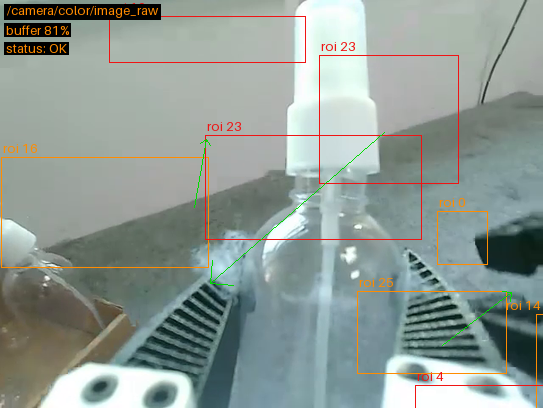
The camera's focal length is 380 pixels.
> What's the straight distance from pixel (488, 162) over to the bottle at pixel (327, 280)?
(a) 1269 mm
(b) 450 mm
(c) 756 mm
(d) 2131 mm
b
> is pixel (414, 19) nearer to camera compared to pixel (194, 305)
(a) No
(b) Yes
a
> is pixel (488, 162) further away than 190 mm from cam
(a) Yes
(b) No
a
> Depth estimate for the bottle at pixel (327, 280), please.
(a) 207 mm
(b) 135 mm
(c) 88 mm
c
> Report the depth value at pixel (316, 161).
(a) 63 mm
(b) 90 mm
b
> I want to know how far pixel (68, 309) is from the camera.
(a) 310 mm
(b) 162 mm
a
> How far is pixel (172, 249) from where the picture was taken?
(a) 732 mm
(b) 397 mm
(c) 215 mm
b
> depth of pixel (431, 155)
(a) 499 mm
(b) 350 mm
a
